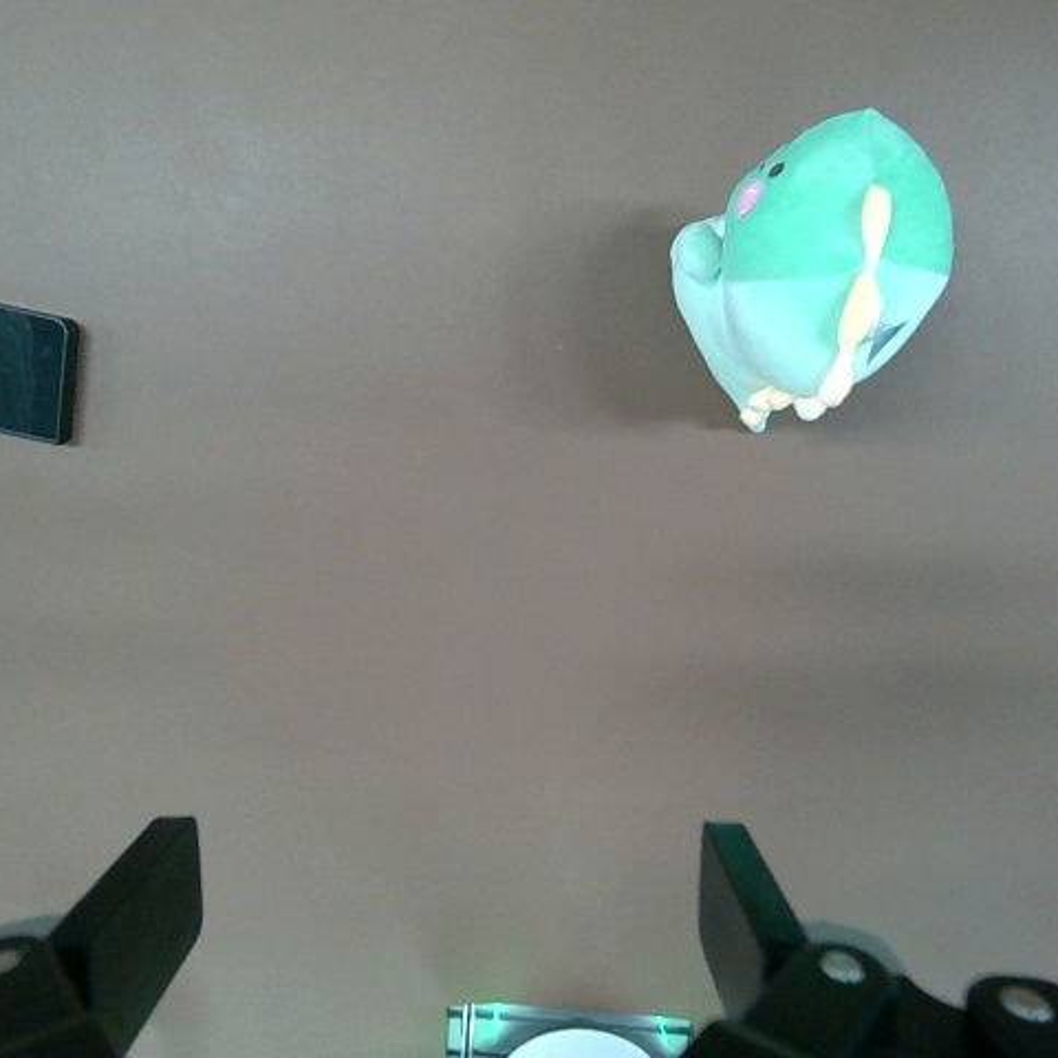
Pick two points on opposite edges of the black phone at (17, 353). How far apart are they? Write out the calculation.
Physical span ≈ 8.4 cm
Edge pixels: (11, 433), (22, 308)
Span in pixels = √((22 - 11)² + (433 - 308)²) = 125 px
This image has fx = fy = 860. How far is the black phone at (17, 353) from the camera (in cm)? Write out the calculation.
Distance = focal length × physical span / span in pixels = 860 × 8.4 / 125 = 57.8 cm
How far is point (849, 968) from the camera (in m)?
0.102
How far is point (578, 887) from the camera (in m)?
0.640
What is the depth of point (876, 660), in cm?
59.2
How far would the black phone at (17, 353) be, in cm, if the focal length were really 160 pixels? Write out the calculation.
Distance = focal length × physical span / span in pixels = 160 × 8.4 / 125 = 10.8 cm
